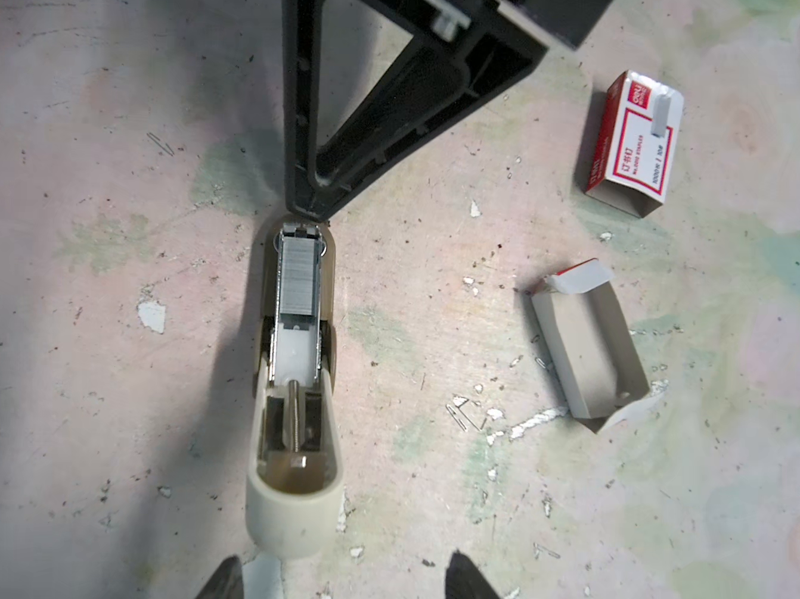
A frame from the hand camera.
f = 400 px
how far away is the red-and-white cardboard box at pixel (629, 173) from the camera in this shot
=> about 17.0 cm
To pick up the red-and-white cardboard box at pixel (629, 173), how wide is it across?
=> about 3.2 cm
